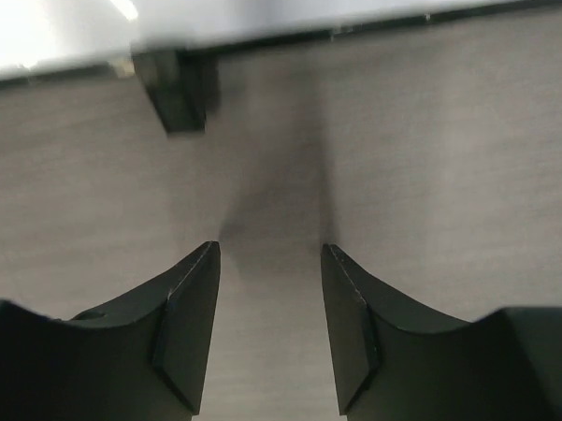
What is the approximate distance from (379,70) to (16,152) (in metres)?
0.15

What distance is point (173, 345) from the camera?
8.3cm

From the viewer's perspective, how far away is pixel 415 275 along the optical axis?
6.03 inches

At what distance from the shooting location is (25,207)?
0.537 ft

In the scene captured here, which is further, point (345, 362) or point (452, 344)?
point (345, 362)

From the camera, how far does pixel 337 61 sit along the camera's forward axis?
133 mm

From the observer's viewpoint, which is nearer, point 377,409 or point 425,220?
point 377,409

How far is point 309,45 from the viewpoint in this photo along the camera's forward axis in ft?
0.43

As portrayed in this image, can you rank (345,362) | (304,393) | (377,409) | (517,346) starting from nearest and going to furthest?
1. (517,346)
2. (377,409)
3. (345,362)
4. (304,393)

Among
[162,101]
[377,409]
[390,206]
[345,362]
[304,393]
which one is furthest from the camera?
[304,393]

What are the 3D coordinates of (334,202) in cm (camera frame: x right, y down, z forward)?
(2.1, -0.3, 14.8)

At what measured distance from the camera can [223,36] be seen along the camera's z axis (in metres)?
0.13

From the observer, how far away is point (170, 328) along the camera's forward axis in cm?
8.1

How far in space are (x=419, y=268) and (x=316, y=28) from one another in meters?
0.10

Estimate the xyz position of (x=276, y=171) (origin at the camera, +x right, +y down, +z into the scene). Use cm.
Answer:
(-0.2, -1.5, 14.7)

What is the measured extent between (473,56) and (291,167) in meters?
0.08

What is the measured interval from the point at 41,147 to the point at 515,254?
0.662ft

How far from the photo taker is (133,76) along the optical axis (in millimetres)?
142

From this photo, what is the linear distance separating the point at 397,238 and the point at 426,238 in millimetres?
11

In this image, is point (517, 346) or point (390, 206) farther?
point (390, 206)

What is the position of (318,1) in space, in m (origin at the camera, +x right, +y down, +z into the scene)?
(0.013, -0.073, 0.128)

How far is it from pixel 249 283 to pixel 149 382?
9.4 centimetres

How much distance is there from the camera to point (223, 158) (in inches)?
5.81
